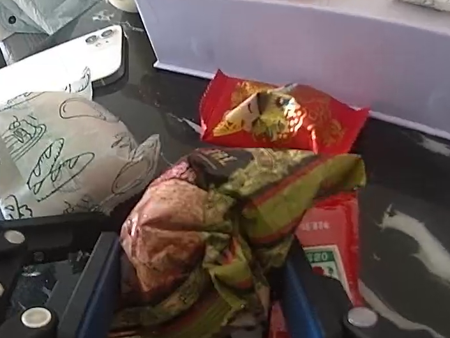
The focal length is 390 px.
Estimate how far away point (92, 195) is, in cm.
16.1
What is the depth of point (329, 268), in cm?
13.7
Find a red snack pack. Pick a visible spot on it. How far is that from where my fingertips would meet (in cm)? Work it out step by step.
Where the fingertips would meet: at (200, 247), depth ≈ 12.9 cm
Red snack pack: at (240, 114), depth ≈ 17.7 cm
Ahead = object depth - fingertip depth = 17.7 - 12.9 = 4.8 cm
Right of the fingertips ≈ 1.9 cm
Down from the fingertips ≈ -4.8 cm
Distance = sqrt(ahead^2 + right^2 + down^2) = sqrt(4.8^2 + 1.9^2 + (-4.8)^2) = 7.0 cm
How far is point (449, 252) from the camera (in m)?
0.132
